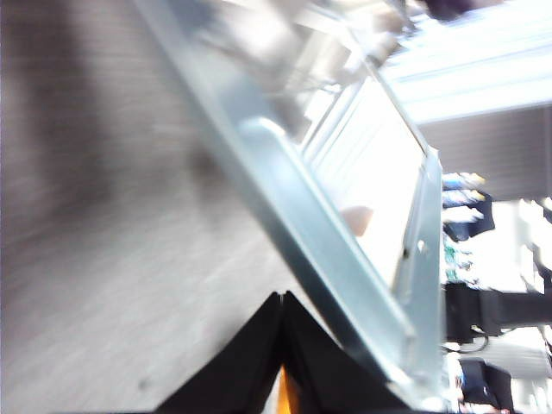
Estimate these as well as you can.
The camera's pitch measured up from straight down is 65 degrees.
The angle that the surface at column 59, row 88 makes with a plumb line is 90 degrees.
